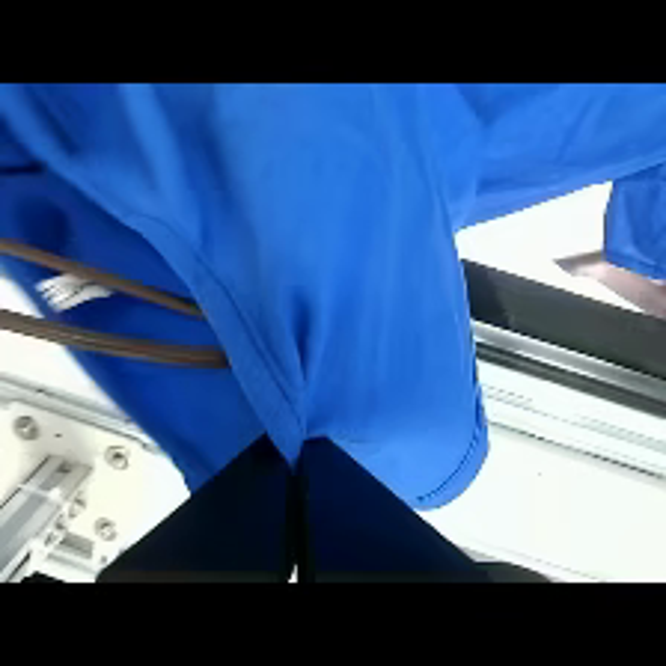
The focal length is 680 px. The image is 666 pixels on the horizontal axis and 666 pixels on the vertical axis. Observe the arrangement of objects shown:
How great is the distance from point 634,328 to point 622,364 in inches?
0.90

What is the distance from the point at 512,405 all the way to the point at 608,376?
58 millimetres

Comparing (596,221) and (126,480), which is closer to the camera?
(596,221)

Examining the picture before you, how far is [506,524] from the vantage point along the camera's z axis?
18.30 inches

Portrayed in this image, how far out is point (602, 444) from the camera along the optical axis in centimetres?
42.9

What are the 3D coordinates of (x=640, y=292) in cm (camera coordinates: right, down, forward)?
(20.0, -4.4, 38.9)

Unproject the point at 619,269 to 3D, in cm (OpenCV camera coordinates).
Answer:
(18.7, -5.7, 38.7)

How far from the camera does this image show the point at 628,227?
0.369 meters

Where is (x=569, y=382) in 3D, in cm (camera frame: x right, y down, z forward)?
(17.2, 0.8, 41.8)

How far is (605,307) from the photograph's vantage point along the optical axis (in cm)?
39.6

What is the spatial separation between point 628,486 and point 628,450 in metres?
0.026

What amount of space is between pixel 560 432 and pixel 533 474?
34 mm

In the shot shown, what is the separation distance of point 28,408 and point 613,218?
415 millimetres

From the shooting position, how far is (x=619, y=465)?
43.1 centimetres

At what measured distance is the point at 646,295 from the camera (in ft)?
1.275

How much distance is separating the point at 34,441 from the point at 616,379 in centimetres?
41.3

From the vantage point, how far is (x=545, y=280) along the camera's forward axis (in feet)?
1.305

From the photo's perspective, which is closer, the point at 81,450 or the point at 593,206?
the point at 593,206

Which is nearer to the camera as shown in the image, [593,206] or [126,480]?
[593,206]

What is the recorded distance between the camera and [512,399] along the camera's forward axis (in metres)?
0.430

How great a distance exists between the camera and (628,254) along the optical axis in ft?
1.237
